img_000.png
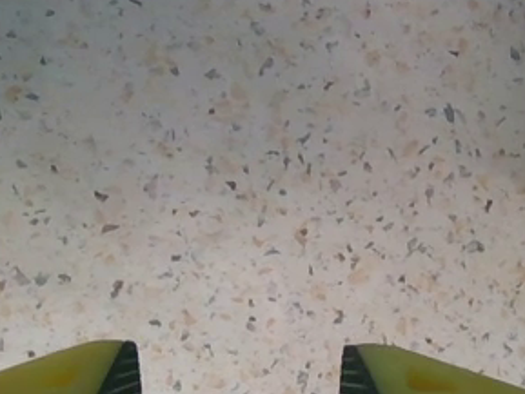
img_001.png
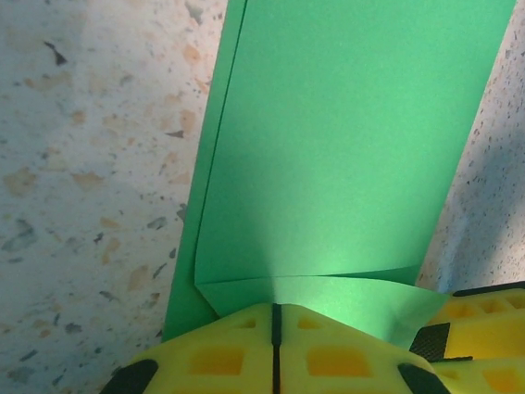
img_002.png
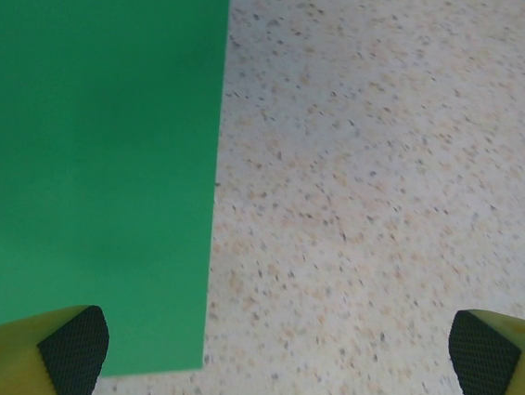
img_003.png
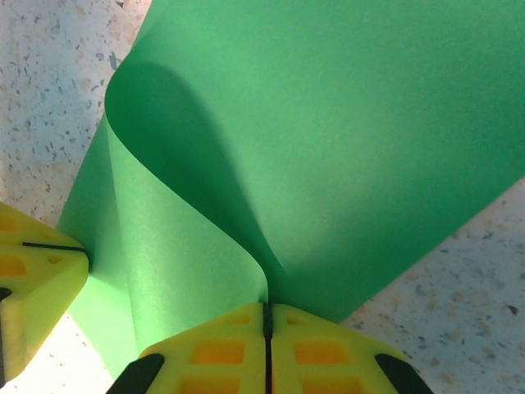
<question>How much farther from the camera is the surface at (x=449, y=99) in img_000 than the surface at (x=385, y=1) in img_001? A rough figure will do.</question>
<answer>10 cm</answer>
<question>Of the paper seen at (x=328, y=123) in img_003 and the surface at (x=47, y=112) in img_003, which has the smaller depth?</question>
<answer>The paper seen at (x=328, y=123) in img_003</answer>
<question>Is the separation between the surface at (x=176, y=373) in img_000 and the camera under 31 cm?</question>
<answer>Yes</answer>
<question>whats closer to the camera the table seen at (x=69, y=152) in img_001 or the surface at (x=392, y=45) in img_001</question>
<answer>The table seen at (x=69, y=152) in img_001</answer>
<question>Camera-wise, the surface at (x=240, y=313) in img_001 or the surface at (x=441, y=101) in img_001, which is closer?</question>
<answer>The surface at (x=240, y=313) in img_001</answer>
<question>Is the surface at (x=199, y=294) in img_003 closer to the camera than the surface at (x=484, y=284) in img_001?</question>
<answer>Yes</answer>
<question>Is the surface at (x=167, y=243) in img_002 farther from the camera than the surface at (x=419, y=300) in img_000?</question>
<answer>No</answer>
